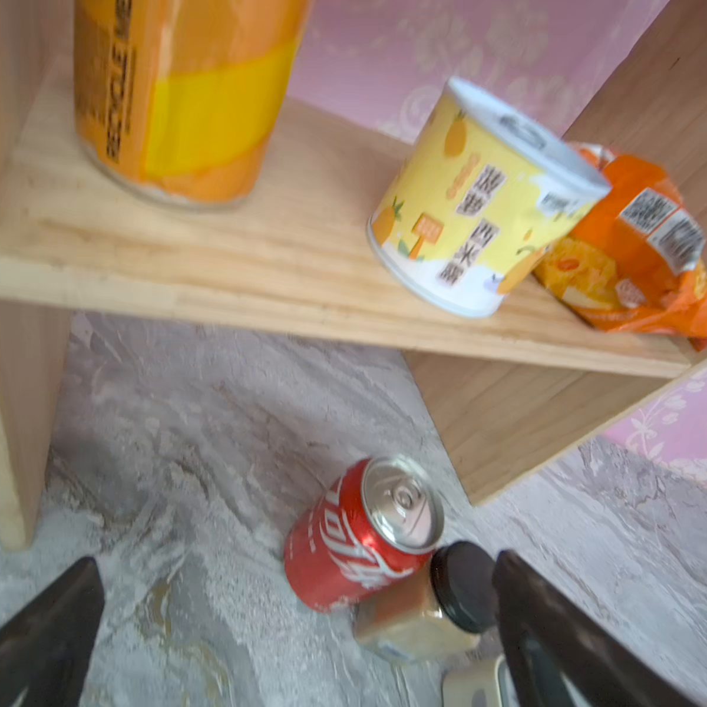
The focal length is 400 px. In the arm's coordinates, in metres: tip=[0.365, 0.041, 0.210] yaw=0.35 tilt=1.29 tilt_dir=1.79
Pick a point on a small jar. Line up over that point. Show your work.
Small jar: at (426, 617)
Where the gripper would land: (158, 688)
Offset right in the picture: about 0.126 m
Offset up in the picture: about 0.025 m
Picture right, in the arm's axes = (cos(yaw), sin(yaw)) = (cos(0.35), sin(0.35)) = (0.939, 0.343)
Picture up, in the arm's axes = (-sin(yaw), cos(yaw)) = (-0.343, 0.939)
Move = offset right * picture right + offset up * picture up = 0.126 * (0.939, 0.343) + 0.025 * (-0.343, 0.939) = (0.110, 0.067) m
New position = tip + move = (0.365, 0.041) + (0.110, 0.067) = (0.475, 0.108) m
Distance to move = sqrt(0.110^2 + 0.067^2) = 0.129 m
Lined up already (within 0.02 m)? 0.129 >= 0.02, so no
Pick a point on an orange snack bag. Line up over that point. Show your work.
Orange snack bag: at (623, 271)
Where the gripper would land: (158, 688)
Offset right in the picture: about 0.154 m
Offset up in the picture: about 0.134 m
Picture right, in the arm's axes = (cos(yaw), sin(yaw)) = (cos(0.35), sin(0.35)) = (0.939, 0.343)
Picture up, in the arm's axes = (-sin(yaw), cos(yaw)) = (-0.343, 0.939)
Move = offset right * picture right + offset up * picture up = 0.154 * (0.939, 0.343) + 0.134 * (-0.343, 0.939) = (0.099, 0.179) m
New position = tip + move = (0.365, 0.041) + (0.099, 0.179) = (0.464, 0.220) m
Distance to move = sqrt(0.099^2 + 0.179^2) = 0.205 m
Lined up already (within 0.02 m)? 0.205 >= 0.02, so no
